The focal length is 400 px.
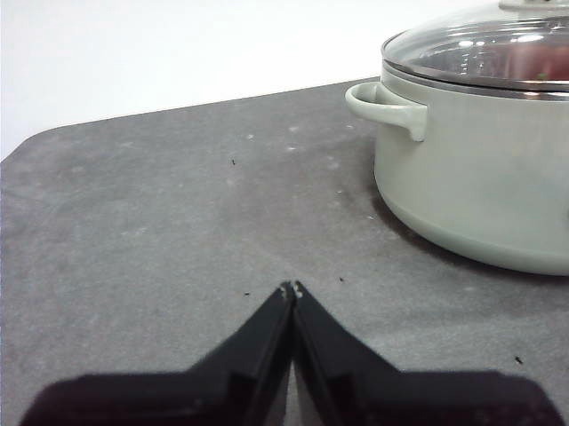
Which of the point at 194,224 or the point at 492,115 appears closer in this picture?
the point at 492,115

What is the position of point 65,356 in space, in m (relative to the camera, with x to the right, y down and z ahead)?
(-0.154, 0.097, 0.276)

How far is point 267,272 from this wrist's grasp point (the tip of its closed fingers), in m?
0.20

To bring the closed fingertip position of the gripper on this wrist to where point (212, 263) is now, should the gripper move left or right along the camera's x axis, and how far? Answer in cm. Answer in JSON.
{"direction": "left", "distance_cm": 6.6}

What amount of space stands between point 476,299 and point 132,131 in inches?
22.50

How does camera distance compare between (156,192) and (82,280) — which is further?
(156,192)

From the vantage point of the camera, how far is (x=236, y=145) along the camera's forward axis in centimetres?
56.2

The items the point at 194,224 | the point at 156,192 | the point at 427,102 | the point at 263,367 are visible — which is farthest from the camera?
the point at 156,192

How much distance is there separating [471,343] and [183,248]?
0.24 metres

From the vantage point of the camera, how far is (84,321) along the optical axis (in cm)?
30.1

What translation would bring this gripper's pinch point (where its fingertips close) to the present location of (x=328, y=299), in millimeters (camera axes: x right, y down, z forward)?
(27, 36, 161)

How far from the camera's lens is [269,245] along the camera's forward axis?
1.176 ft

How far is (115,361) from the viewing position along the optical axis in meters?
0.27

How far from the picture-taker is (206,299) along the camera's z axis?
1.011 ft

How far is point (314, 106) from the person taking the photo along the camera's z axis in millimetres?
671

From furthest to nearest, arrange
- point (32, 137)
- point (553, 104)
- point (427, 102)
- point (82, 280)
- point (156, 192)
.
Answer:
point (32, 137), point (156, 192), point (82, 280), point (427, 102), point (553, 104)

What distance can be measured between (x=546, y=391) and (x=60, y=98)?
77.7 centimetres

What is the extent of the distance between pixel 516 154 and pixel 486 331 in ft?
0.36

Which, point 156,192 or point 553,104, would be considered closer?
point 553,104

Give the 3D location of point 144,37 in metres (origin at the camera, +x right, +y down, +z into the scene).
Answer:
(-0.245, -0.295, 0.679)

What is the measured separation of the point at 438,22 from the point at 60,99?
0.62m

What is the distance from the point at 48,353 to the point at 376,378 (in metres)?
0.29

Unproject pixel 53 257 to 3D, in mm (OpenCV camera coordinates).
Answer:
(-220, 41, 376)

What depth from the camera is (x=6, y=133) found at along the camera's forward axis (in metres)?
0.70

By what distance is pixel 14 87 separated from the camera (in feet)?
2.21

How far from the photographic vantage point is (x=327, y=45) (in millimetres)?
748

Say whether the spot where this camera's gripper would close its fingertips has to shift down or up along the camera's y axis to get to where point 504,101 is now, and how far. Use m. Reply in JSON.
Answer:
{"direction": "up", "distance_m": 0.089}
